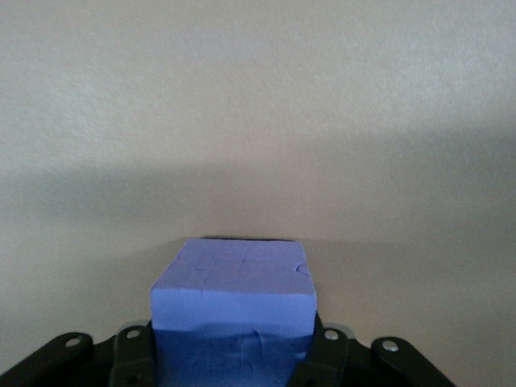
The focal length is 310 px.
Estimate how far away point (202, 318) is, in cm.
10.8
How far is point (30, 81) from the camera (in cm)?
15.9
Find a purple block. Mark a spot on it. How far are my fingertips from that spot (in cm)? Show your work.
Where the fingertips would meet: at (240, 315), depth ≈ 16.4 cm
Purple block: at (234, 306), depth ≈ 10.7 cm
Ahead = object depth - fingertip depth = 10.7 - 16.4 = -5.7 cm
Right of the fingertips ≈ 0.1 cm
Down from the fingertips ≈ -2.5 cm
Straight-line distance = √(ahead² + right² + down²) = √((-5.7)² + 0.1² + (-2.5)²) = 6.2 cm
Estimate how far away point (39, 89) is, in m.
0.159
